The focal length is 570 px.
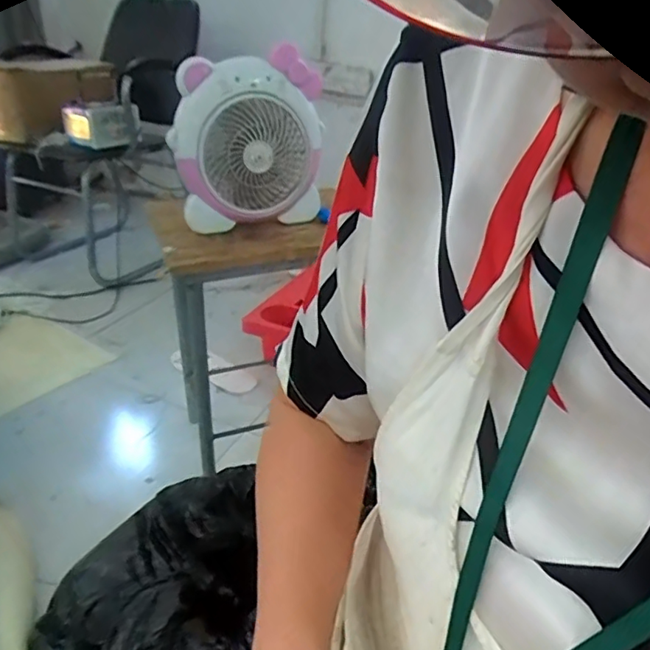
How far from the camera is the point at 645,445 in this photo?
0.196 meters

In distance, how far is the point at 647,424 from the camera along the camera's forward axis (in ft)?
0.627

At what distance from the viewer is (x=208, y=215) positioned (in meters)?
0.991

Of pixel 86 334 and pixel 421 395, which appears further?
pixel 86 334

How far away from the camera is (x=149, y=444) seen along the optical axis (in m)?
1.339

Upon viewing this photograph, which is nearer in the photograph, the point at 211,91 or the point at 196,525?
the point at 196,525

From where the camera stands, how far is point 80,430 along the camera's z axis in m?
1.359

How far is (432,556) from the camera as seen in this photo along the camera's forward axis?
25.6 cm

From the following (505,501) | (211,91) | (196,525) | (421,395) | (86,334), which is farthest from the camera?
(86,334)

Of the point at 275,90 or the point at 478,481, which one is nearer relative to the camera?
the point at 478,481

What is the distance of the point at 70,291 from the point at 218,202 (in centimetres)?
119.6

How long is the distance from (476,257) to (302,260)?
0.743 meters

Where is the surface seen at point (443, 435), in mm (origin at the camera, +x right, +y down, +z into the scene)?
(50, 47, 243)

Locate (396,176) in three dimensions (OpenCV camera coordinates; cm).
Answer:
(3.2, -6.7, 25.9)

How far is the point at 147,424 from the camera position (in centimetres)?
136.3

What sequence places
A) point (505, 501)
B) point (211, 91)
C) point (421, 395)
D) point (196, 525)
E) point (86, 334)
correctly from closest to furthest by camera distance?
1. point (505, 501)
2. point (421, 395)
3. point (196, 525)
4. point (211, 91)
5. point (86, 334)

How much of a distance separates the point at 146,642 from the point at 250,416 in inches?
35.67

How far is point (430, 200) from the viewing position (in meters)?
0.256

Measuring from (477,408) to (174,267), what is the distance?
2.415 ft

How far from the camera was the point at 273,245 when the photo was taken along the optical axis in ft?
3.135

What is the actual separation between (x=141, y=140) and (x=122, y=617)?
1.787m

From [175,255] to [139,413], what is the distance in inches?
23.54

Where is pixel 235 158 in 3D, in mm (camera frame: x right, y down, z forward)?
(-148, -274, 948)
